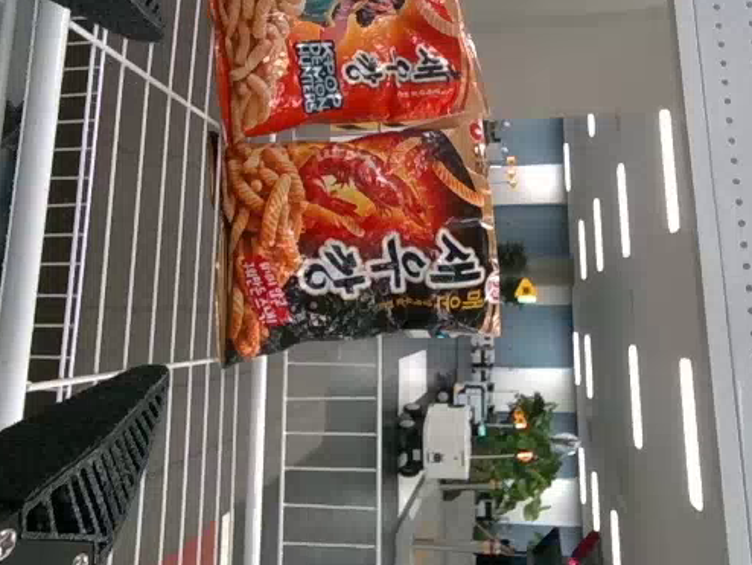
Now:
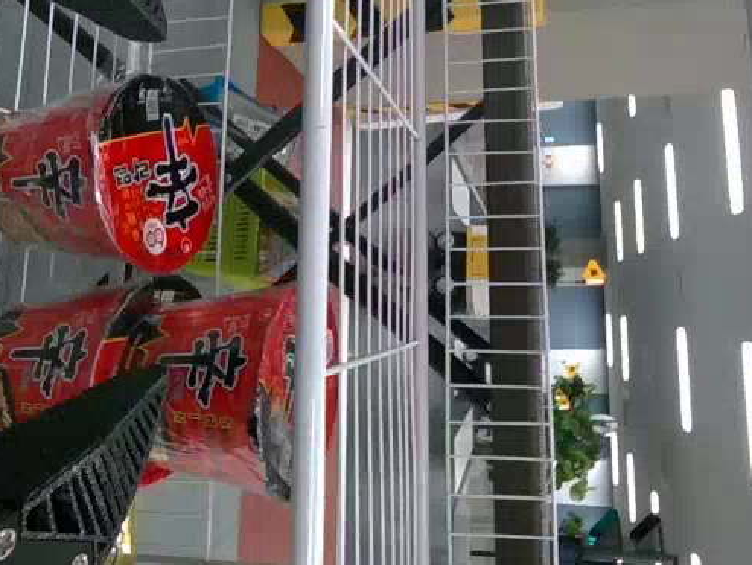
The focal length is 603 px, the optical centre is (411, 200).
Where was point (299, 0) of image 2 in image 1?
hidden
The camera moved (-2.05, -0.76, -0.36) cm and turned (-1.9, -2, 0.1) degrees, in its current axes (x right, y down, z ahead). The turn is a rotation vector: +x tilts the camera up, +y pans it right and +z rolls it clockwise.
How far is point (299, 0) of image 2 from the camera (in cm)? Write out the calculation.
Match in image 1: hidden, so can't triangulate
Depth by eye ≈ 174.4 cm
